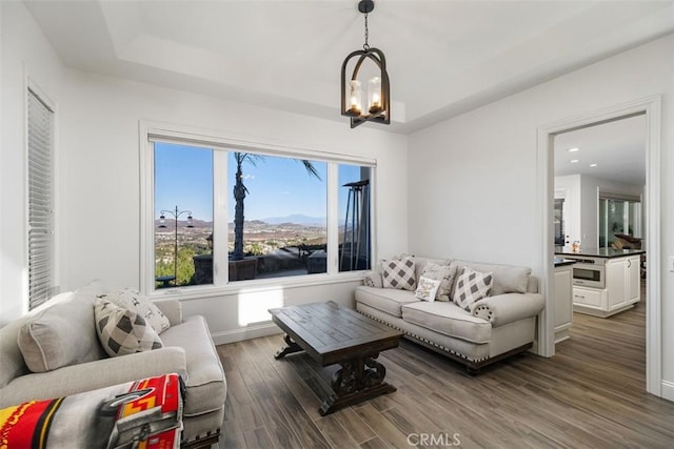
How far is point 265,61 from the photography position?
3213 mm

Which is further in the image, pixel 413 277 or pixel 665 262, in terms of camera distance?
pixel 413 277

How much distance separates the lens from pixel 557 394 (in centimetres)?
237

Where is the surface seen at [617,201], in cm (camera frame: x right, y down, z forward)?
(808, -67, 855)

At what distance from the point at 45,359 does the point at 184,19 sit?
8.65 ft

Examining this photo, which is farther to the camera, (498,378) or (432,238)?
(432,238)

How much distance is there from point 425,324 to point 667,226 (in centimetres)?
207

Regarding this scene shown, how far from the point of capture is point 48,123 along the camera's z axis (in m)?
2.46

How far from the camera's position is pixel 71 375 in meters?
1.37

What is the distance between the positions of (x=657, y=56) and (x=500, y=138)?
1347 mm

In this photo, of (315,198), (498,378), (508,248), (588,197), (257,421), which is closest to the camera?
(257,421)

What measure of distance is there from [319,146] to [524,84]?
7.98 feet

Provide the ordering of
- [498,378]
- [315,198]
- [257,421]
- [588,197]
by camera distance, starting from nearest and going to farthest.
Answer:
[257,421] < [498,378] < [315,198] < [588,197]

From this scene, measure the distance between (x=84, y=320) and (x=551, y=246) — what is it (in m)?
3.97

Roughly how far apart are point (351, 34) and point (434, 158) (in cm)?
228

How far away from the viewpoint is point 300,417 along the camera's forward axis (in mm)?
2119

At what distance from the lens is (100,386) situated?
4.52 ft

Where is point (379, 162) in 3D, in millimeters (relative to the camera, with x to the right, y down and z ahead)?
(663, -965, 4617)

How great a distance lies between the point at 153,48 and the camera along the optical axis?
275cm

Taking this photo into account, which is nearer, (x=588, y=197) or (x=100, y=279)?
(x=100, y=279)

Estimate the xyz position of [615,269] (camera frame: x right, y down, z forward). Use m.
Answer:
(4.10, 0.67, 4.38)

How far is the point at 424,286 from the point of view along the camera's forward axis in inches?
140

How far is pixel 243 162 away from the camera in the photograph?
3703mm
